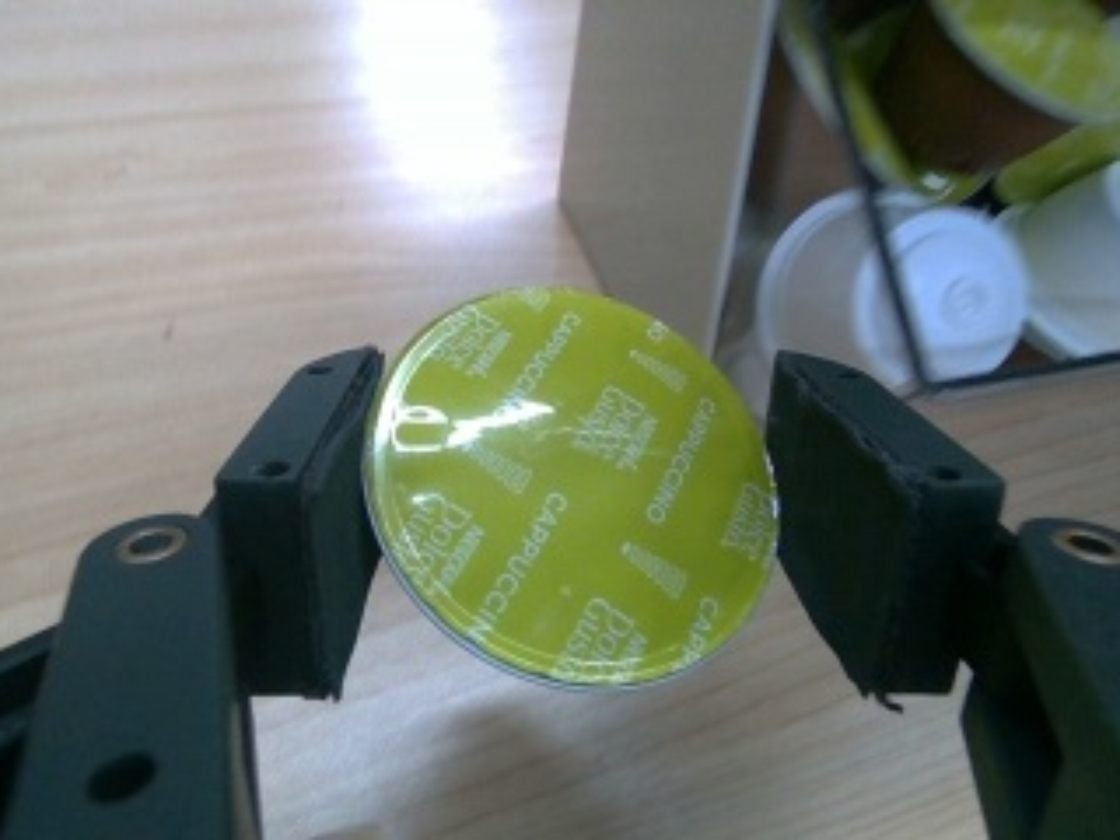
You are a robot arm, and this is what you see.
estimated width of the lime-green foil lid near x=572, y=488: 5.1 centimeters.
